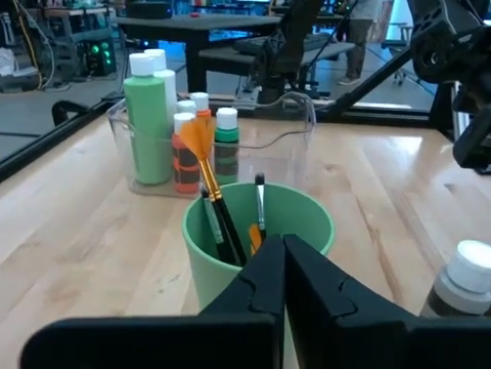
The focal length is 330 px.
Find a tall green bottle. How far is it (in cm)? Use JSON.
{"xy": [142, 85], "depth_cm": 39.4}
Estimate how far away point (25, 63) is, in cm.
414.6
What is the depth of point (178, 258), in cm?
34.1
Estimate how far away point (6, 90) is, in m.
3.795
